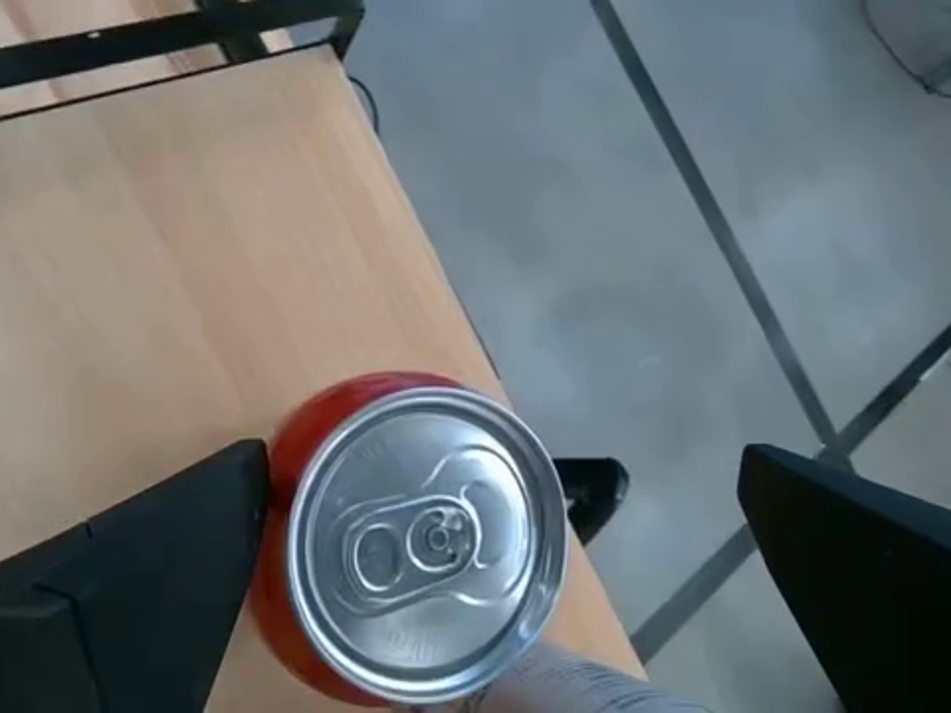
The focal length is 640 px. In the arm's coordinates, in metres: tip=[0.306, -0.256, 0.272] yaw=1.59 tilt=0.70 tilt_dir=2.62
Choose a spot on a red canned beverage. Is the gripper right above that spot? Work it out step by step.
Red canned beverage: at (419, 545)
Spot straight below the gripper: (496, 468)
Gap right in the image ≈ -0.014 m
Gap up in the image ≈ -0.014 m
Image right, in the arm's axes = (cos(yaw), sin(yaw)) = (cos(1.59), sin(1.59)) = (-0.019, 1.000)
Image up, in the arm's axes = (-sin(yaw), cos(yaw)) = (-1.000, -0.019)
Move = gap right * image right + gap up * image up = -0.014 * (-0.019, 1.000) + (-0.014) * (-1.000, -0.019) = (0.014, -0.014) m
Goal = tip + move = (0.306, -0.256) + (0.014, -0.014) = (0.320, -0.270) m
Length of the move = sqrt(0.014^2 + (-0.014)^2) = 0.01980 m
Lined up (within 0.02 m)? 0.01980 < 0.02, so yes
